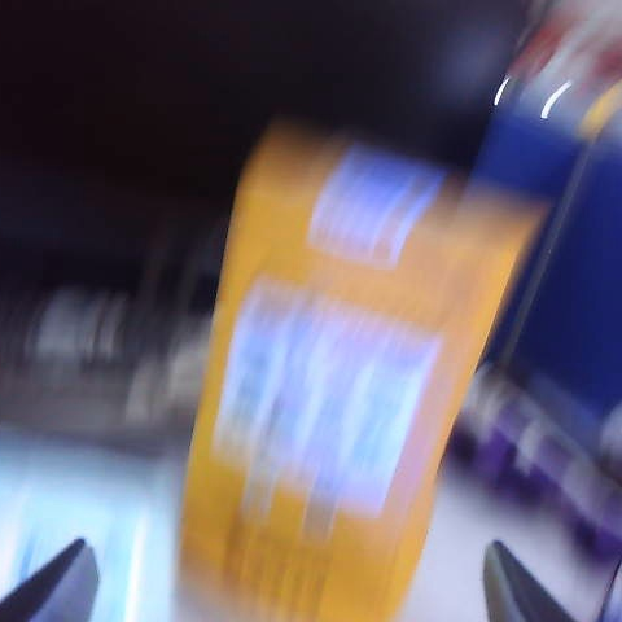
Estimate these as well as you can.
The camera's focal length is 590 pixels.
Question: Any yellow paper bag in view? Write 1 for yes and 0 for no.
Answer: 1

